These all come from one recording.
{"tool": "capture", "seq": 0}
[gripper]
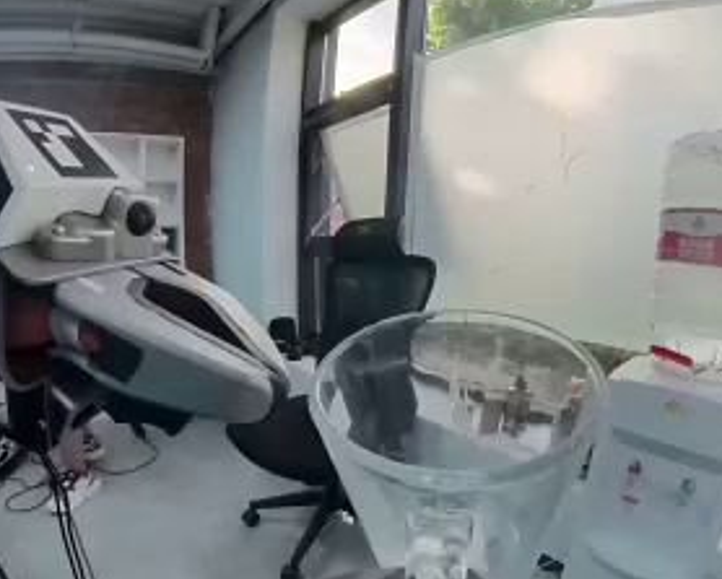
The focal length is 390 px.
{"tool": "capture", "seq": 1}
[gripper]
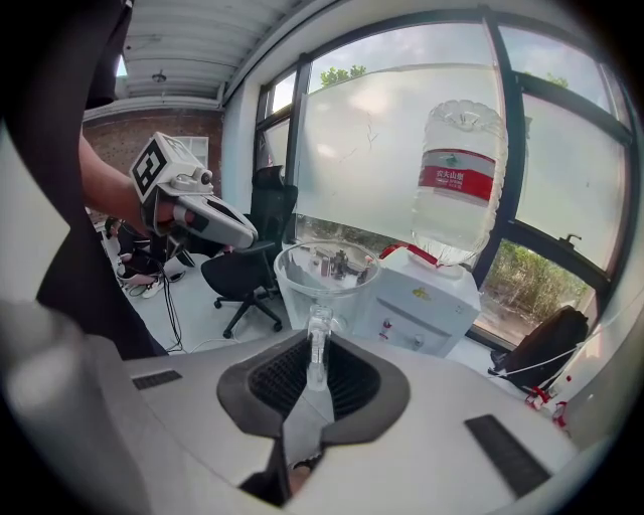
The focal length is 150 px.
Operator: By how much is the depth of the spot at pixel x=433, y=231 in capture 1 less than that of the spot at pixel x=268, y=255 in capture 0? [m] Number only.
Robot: 2.35
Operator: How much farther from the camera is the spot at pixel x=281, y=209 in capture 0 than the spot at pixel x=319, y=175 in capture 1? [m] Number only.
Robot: 1.39
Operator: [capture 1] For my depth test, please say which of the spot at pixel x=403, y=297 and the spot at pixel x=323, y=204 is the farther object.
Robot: spot at pixel x=323, y=204
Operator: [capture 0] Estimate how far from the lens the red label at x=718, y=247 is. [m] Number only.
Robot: 0.52
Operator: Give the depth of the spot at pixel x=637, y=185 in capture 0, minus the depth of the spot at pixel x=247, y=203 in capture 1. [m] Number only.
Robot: -1.02
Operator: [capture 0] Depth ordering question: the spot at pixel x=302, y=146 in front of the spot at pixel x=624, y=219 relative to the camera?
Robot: No.
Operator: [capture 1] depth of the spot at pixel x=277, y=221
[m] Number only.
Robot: 1.05
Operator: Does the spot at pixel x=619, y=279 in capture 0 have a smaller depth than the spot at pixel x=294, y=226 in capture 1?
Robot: Yes.
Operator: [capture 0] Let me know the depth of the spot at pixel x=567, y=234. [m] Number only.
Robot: 1.37
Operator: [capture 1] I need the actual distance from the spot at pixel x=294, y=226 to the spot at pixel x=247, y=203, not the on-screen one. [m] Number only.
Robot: 1.07
